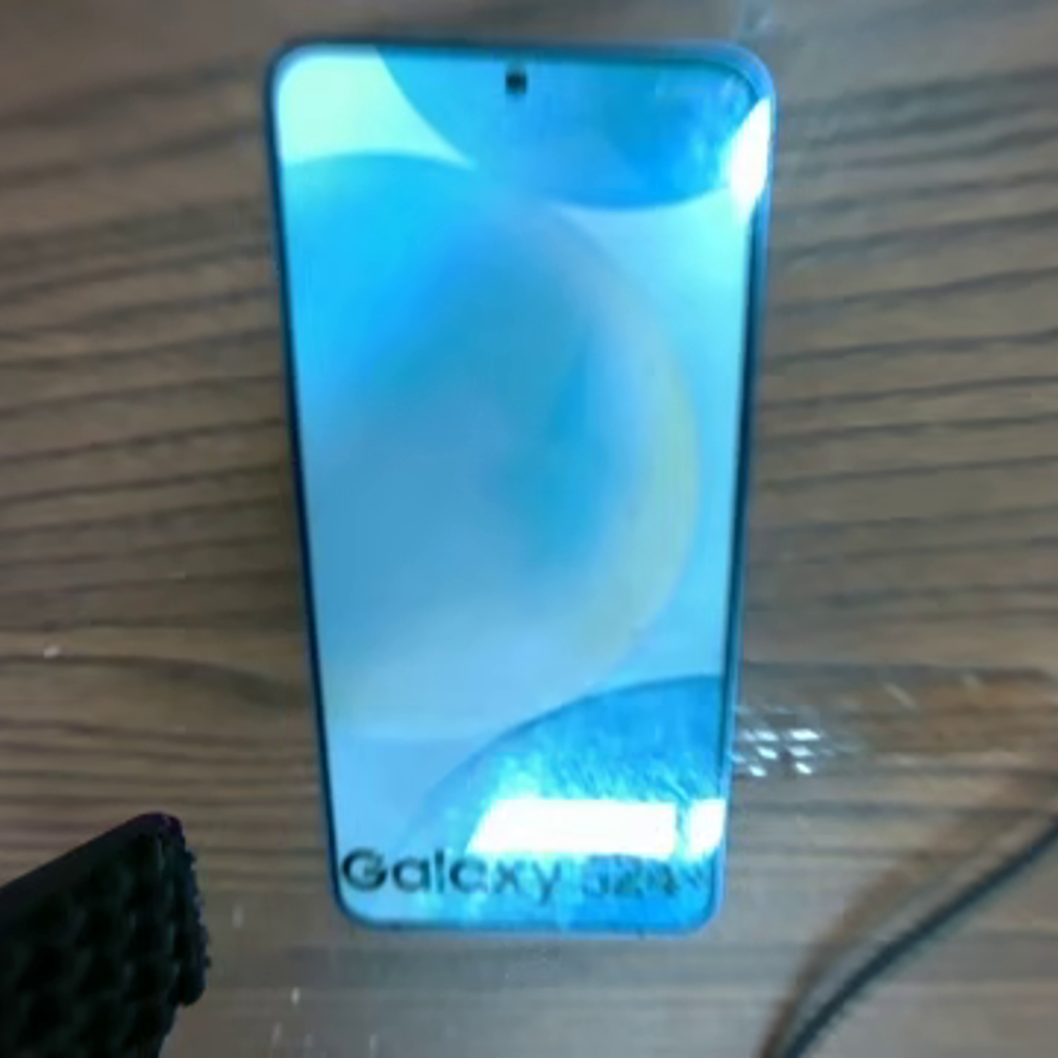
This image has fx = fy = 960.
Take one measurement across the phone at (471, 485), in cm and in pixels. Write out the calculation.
Actual span ≈ 7.4 cm
Opposite edges: (297, 483), (741, 490)
Span in the image = √((741 - 297)² + (490 - 483)²) = 444 px
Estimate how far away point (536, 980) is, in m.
0.202
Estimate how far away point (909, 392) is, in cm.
16.4
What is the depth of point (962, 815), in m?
0.191
